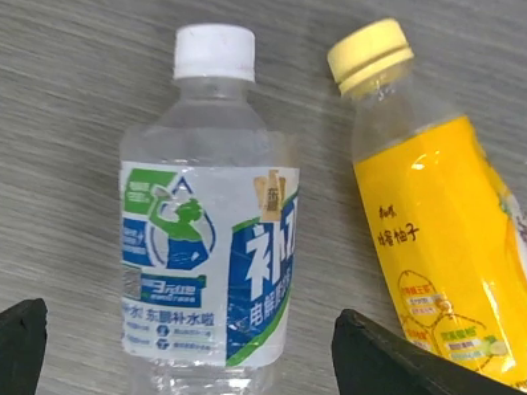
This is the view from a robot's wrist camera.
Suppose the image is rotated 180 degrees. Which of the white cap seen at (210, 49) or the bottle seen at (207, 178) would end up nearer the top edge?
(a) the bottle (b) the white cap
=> a
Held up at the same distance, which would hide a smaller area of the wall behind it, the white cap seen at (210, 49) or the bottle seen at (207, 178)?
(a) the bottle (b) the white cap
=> b
